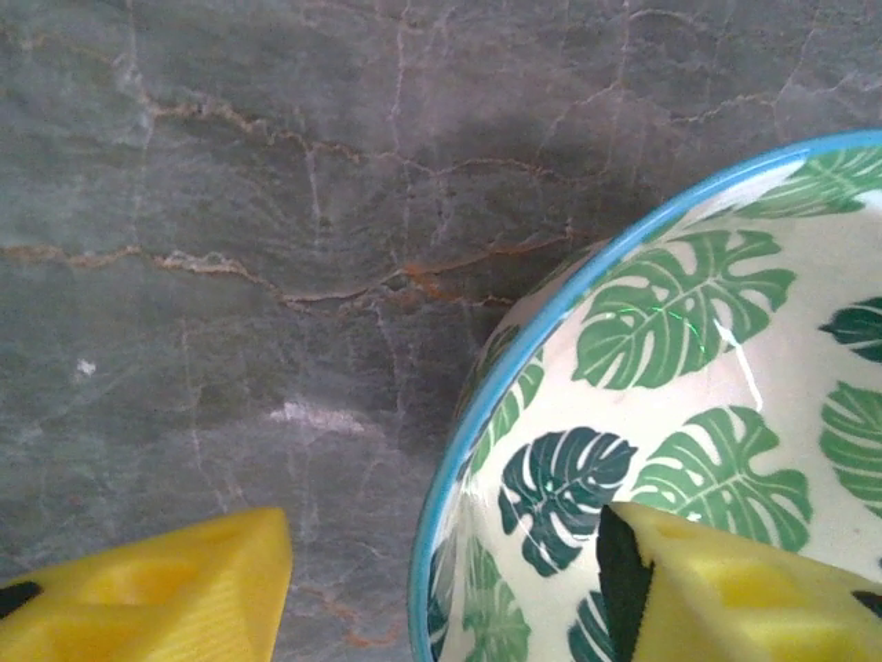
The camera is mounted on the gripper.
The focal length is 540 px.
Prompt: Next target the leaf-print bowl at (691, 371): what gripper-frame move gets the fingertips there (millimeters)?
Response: right 60 mm / up 7 mm / forward 44 mm

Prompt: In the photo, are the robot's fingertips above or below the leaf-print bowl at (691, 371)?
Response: below

